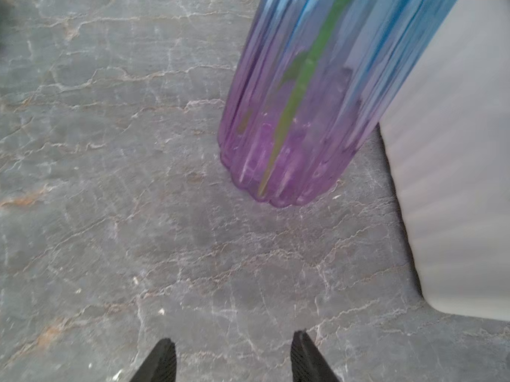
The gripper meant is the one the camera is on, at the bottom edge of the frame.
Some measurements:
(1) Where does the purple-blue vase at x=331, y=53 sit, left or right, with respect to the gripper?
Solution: right
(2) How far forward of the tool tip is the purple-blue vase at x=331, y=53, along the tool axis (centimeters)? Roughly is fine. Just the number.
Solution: 7
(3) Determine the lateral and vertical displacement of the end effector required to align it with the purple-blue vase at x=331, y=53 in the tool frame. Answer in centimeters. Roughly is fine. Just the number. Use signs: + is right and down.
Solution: 5, -10
